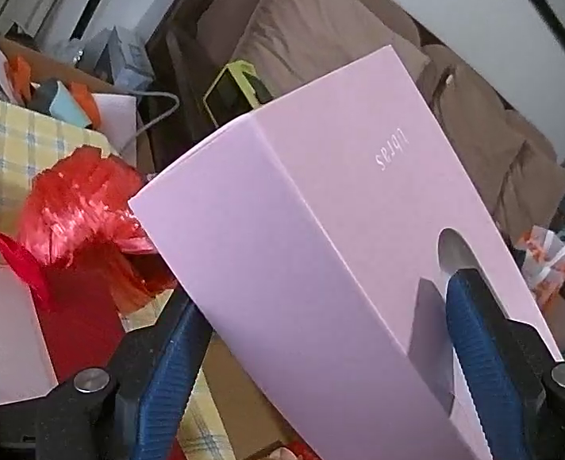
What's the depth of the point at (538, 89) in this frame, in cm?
191.6 centimeters.
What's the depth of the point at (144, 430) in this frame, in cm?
7.7 centimeters.
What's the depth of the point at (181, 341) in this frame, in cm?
10.0 centimeters.
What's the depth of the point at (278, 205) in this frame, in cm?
9.4 centimeters.
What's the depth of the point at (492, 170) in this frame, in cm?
161.0 centimeters.
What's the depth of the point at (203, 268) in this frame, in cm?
10.5 centimeters.
